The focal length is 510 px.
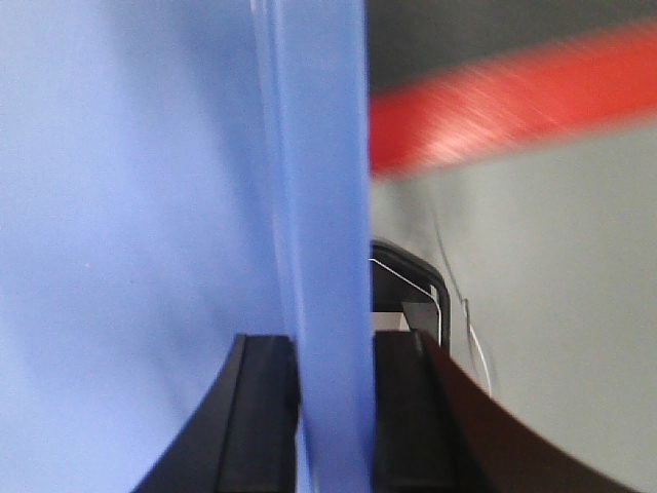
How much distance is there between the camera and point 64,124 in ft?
0.501

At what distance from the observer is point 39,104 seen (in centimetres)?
15.3

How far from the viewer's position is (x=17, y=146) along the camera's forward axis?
156 millimetres

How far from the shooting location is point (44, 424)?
179 mm

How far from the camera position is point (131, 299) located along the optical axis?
16.9cm

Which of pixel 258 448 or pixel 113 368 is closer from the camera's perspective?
pixel 258 448

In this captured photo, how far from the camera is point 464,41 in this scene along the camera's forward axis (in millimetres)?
193

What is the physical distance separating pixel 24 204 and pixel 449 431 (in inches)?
5.63

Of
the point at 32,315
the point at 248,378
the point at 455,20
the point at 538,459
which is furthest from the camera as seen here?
the point at 455,20

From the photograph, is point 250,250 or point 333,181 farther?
point 250,250

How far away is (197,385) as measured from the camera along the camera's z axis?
0.625 ft

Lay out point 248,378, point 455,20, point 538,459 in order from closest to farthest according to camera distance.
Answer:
point 538,459 < point 248,378 < point 455,20

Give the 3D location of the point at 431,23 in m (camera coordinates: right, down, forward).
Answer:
(0.039, -0.077, 0.190)

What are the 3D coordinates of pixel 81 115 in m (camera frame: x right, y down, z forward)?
(-0.074, -0.034, 0.153)

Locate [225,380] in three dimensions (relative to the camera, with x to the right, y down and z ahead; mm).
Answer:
(-19, 28, 94)

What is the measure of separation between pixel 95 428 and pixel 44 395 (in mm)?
21

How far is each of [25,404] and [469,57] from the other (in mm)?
203

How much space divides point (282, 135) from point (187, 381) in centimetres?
13.6

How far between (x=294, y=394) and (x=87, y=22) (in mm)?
123

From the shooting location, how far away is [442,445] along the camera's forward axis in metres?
0.078

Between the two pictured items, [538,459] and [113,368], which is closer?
[538,459]

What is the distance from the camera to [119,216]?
16.1cm
